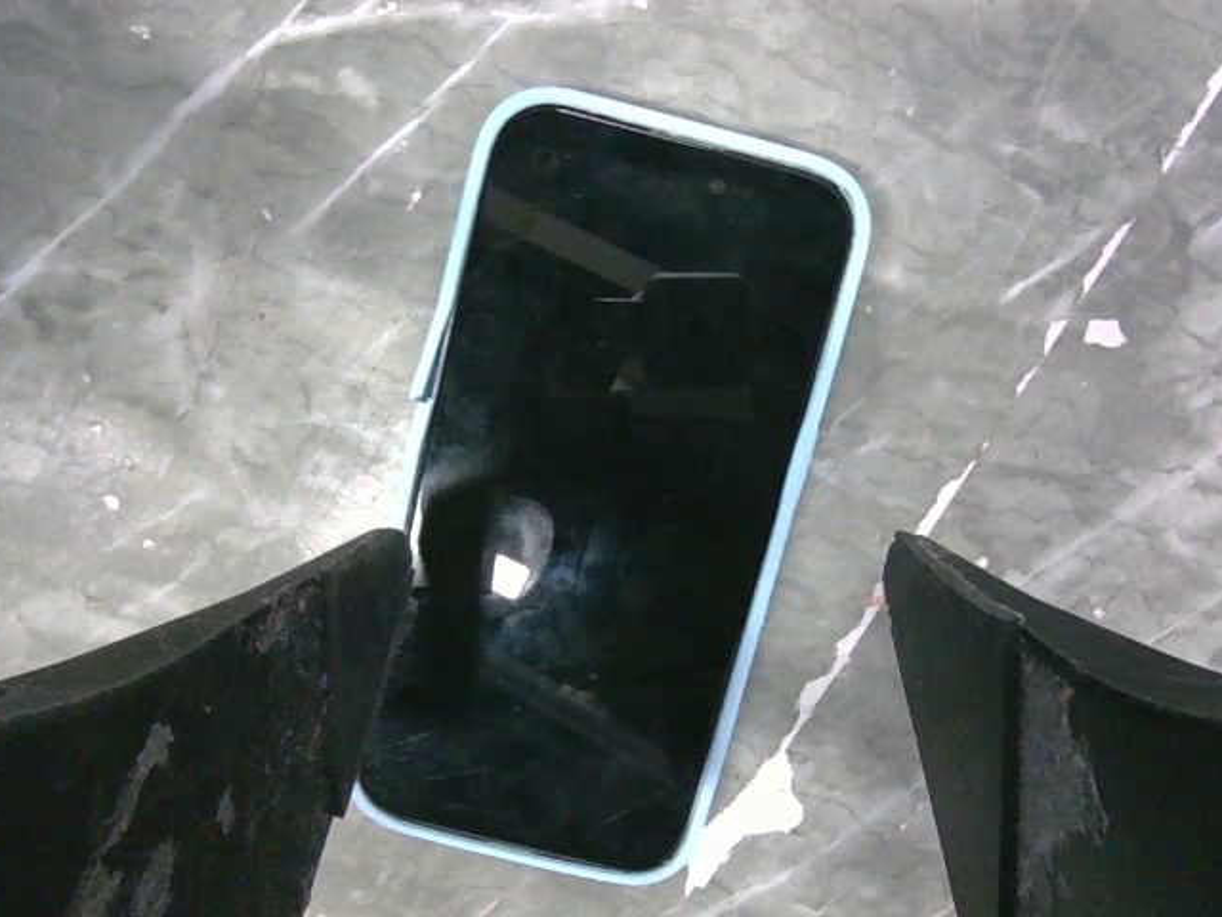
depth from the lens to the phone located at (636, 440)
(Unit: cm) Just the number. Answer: 16.1
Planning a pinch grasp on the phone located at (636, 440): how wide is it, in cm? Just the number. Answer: 7.4
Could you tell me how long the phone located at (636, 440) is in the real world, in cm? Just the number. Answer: 14.9
